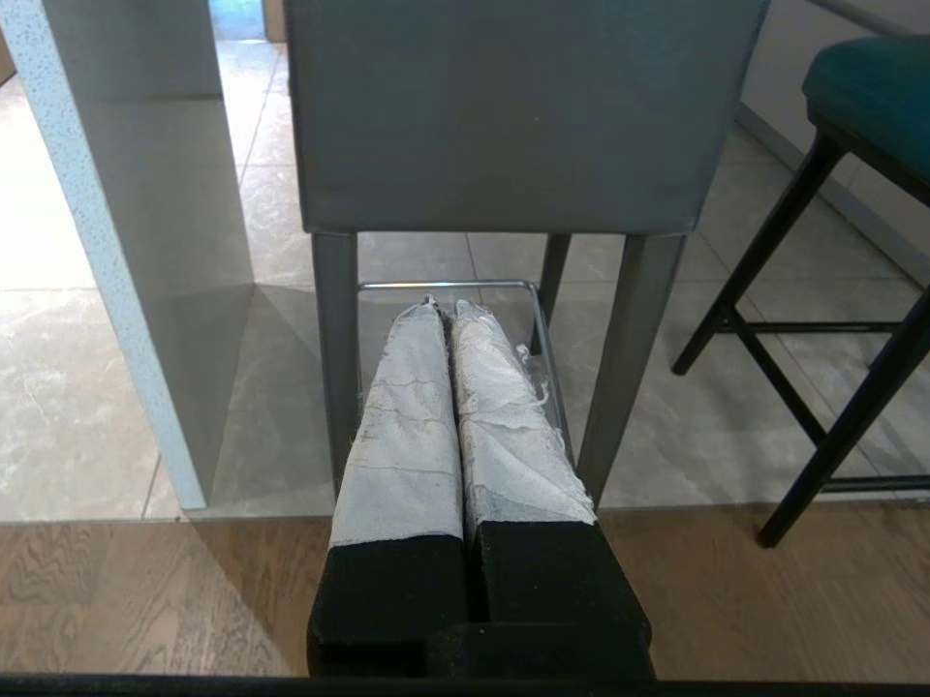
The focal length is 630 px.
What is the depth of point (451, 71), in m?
0.491
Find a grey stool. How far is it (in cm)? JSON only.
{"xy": [504, 114], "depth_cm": 51.6}
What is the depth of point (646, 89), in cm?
50.3
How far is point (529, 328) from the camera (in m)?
1.302
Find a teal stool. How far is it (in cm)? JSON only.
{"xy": [904, 93], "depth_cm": 69.2}
